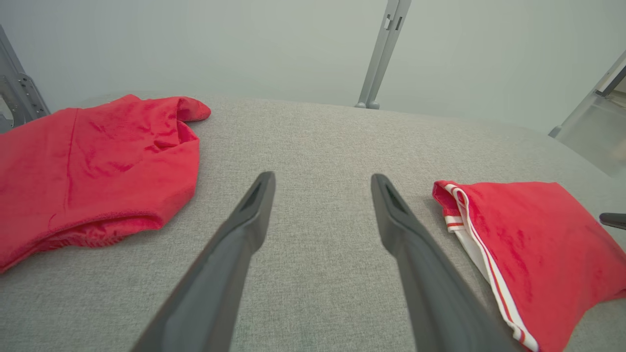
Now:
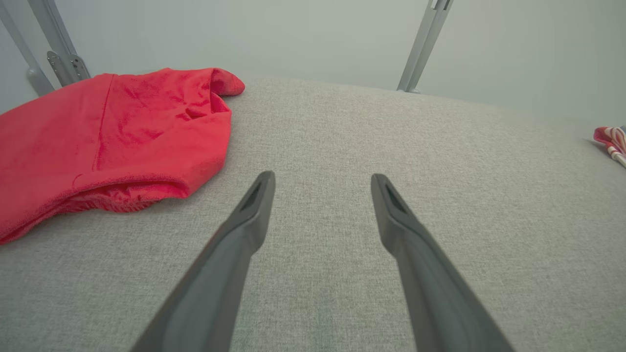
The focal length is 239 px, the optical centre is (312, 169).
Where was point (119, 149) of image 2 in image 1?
[89, 184]
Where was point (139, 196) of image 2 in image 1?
[115, 232]
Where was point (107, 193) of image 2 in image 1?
[83, 231]
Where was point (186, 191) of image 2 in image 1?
[159, 223]
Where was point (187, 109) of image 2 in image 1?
[155, 141]
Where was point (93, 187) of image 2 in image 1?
[68, 227]
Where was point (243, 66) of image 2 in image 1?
[207, 82]
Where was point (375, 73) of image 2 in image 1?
[337, 87]
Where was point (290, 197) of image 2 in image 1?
hidden
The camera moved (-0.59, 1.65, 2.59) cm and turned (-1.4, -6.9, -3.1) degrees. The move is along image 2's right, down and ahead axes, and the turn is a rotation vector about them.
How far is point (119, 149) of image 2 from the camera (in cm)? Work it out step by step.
In image 1: (89, 184)
Lens distortion: too large to triangulate
Depth by eye ≈ 21.4 cm
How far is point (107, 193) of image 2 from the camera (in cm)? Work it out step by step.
In image 1: (83, 231)
Lens distortion: too large to triangulate
Depth by eye ≈ 17.0 cm
